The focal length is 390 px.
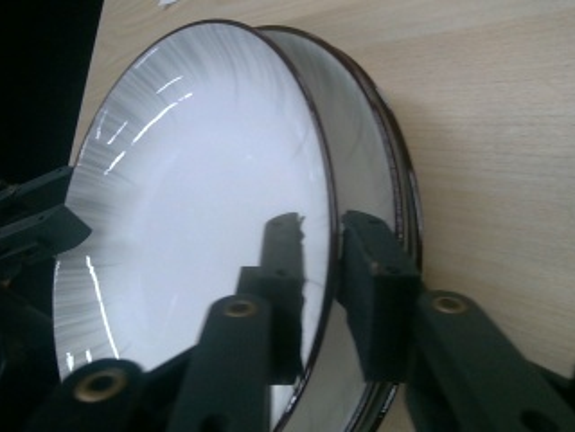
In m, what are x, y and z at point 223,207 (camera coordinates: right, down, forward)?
(-0.032, -0.004, 0.196)

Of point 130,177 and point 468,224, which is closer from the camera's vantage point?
point 468,224

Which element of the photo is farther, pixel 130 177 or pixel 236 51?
pixel 130 177

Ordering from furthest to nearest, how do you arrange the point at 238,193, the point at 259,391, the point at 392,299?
the point at 238,193 > the point at 392,299 > the point at 259,391

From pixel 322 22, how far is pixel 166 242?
0.14 m

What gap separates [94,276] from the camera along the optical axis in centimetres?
23.5

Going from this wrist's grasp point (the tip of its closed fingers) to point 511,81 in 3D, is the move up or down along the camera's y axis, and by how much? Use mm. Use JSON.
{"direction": "up", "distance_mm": 48}

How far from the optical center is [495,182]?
12.0 centimetres

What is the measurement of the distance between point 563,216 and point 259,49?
0.387ft

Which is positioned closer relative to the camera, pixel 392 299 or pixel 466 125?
pixel 392 299

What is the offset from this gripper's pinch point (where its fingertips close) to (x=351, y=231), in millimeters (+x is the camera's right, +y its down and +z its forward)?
(6, -3, -23)

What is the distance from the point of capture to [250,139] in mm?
185

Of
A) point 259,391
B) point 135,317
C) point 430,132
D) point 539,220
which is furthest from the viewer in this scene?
point 135,317

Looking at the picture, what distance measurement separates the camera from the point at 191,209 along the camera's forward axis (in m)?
0.21

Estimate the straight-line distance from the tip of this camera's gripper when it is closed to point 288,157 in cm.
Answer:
6.6

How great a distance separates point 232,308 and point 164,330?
155 millimetres

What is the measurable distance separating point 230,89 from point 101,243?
0.12 metres

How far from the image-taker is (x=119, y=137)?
22.8cm

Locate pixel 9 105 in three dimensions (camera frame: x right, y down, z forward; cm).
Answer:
(-60.0, -23.9, 83.7)

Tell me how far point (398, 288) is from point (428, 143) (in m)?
0.08

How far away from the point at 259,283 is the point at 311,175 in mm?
88

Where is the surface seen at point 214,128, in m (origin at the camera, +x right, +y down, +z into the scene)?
(-0.037, -0.044, 0.198)

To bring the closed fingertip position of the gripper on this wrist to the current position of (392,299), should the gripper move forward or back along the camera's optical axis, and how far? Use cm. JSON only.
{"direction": "back", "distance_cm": 4.0}

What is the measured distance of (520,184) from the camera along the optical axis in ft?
0.38

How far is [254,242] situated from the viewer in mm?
178

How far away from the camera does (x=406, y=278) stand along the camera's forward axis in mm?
71

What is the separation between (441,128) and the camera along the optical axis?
135 mm
